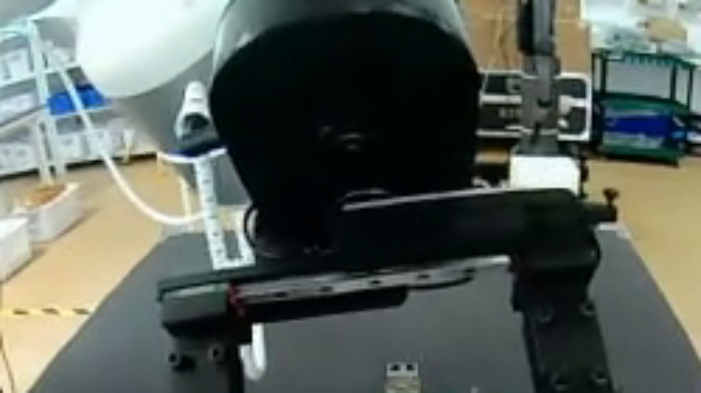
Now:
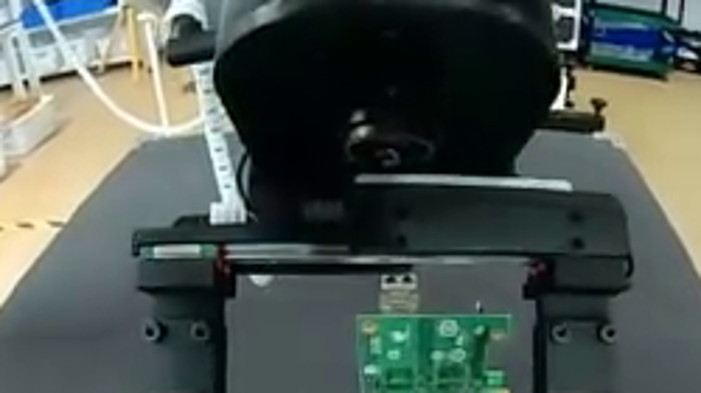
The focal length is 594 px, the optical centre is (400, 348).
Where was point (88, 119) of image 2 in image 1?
[112, 210]
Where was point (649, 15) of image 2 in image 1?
[658, 101]
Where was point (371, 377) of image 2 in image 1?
out of view
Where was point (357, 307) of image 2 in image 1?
out of view
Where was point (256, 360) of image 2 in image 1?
out of view
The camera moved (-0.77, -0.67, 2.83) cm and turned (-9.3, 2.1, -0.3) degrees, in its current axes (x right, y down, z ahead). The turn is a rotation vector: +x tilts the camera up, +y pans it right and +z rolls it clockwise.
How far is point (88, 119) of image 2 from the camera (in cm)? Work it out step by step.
Match in image 1: (112, 210)
Lens distortion: too large to triangulate
Depth by eye ≈ 305.9 cm
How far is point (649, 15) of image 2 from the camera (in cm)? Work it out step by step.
Match in image 1: (658, 101)
Lens distortion: too large to triangulate
Depth by eye ≈ 318.3 cm
